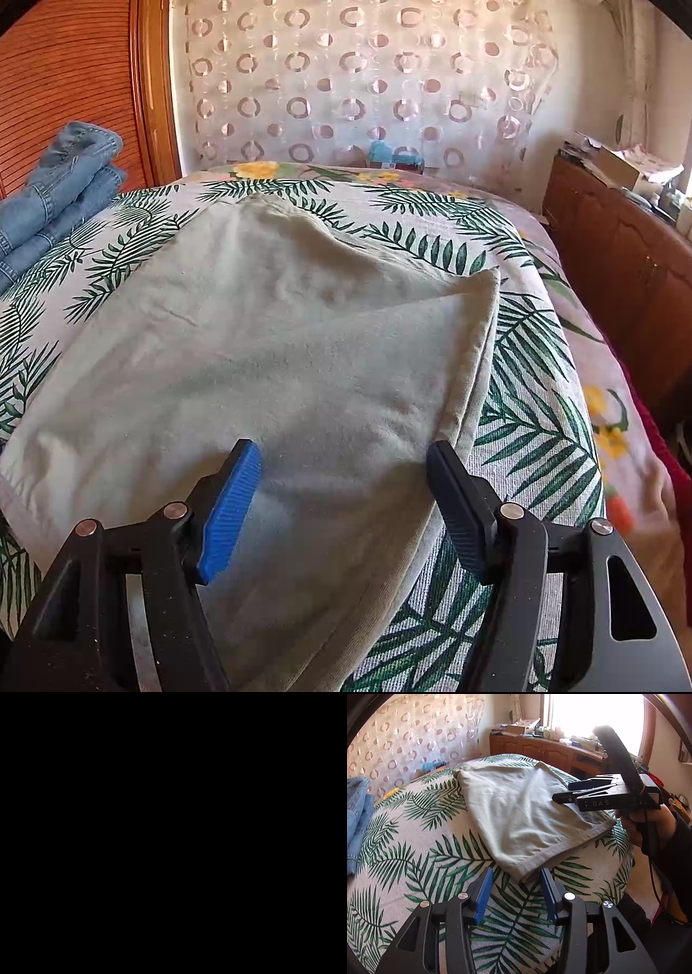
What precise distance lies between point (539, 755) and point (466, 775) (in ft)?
4.519

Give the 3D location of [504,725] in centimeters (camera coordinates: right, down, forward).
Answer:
(-18.1, -166.3, 142.4)

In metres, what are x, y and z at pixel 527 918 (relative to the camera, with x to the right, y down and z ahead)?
(0.010, 0.068, 0.099)

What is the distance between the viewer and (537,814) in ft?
0.566

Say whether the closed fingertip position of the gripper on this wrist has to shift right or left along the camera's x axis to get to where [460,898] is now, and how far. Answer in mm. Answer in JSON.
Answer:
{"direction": "left", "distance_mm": 34}

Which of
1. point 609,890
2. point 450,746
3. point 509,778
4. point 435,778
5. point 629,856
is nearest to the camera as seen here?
point 609,890

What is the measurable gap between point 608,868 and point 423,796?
34.5cm

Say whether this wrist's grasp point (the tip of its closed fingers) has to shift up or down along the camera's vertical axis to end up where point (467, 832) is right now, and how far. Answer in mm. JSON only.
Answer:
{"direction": "up", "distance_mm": 42}

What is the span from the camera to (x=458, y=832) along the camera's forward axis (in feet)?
0.521

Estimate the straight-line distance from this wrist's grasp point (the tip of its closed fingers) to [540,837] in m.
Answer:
0.048

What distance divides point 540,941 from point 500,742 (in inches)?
83.30

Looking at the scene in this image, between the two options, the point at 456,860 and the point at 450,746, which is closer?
the point at 456,860

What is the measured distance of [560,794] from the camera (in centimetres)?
18.4

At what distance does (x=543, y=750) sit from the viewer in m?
1.194

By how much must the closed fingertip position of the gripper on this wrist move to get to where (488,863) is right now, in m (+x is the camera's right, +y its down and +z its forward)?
(-0.028, -0.009, 0.003)

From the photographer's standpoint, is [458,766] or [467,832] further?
[458,766]

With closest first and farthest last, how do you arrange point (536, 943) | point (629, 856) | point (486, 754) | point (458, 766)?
point (536, 943) → point (629, 856) → point (458, 766) → point (486, 754)

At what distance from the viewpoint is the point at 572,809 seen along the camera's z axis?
0.182m

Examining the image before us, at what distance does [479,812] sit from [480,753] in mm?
2128

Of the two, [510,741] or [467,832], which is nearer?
[467,832]

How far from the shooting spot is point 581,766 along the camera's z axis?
100.4 centimetres

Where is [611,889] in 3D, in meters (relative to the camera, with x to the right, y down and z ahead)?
(0.110, 0.058, 0.116)

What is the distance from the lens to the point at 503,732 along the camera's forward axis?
1.454m

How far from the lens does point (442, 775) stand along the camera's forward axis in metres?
0.287

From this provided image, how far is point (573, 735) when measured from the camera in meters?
1.121

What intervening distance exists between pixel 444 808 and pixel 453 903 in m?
0.173

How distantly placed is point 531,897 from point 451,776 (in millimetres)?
316
